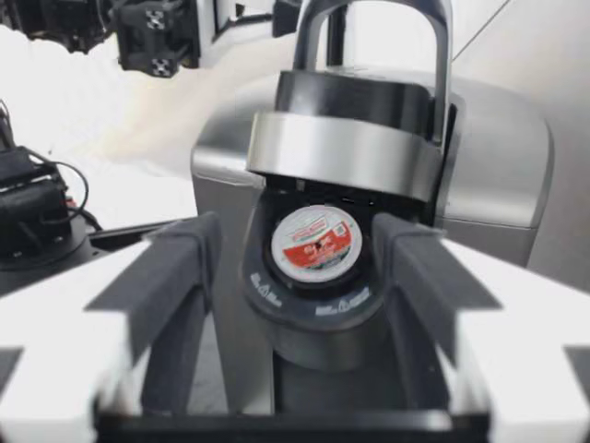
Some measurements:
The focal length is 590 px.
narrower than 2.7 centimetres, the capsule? no
